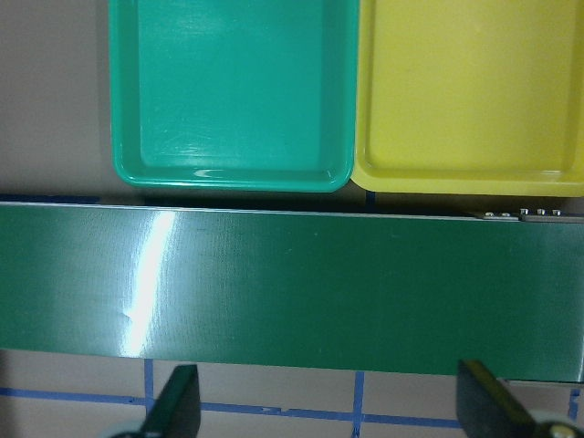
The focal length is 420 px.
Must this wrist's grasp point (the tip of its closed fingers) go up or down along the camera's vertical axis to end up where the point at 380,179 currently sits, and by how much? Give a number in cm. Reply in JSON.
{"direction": "up", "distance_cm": 9.7}

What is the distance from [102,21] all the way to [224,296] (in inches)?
12.54

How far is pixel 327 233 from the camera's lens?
39.3 centimetres

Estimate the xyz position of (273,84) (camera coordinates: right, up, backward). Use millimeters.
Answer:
(-22, 141, -444)

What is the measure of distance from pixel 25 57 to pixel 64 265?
23.6cm

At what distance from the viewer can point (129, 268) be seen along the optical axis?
0.411 metres

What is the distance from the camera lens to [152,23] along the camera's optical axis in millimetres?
445

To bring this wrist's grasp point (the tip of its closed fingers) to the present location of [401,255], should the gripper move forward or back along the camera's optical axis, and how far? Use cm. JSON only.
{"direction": "forward", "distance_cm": 23.2}

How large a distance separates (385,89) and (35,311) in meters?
0.419

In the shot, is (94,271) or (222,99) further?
(222,99)

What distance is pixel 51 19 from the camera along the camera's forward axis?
1.486 feet

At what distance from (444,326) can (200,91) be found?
0.341 m

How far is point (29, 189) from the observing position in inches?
18.83

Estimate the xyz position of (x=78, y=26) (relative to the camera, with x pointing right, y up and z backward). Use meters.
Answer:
(-0.231, 0.206, -0.452)

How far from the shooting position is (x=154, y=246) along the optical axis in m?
0.407

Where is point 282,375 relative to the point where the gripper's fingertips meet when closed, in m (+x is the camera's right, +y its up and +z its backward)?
(-0.025, -0.122, -0.328)

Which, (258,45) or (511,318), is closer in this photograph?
(511,318)

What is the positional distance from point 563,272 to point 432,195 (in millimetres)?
139

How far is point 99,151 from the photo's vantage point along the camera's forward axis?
468 mm

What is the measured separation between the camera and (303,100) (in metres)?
0.443

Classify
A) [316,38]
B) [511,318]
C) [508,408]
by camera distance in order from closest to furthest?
1. [508,408]
2. [511,318]
3. [316,38]

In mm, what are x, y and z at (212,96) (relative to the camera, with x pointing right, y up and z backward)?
(-87, 130, -450)

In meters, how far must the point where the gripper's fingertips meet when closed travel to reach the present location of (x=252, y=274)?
0.249

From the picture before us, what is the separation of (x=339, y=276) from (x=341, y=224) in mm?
49

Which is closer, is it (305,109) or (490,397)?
(490,397)

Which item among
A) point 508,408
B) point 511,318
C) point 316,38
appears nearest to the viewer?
point 508,408

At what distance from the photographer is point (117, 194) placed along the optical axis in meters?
0.473
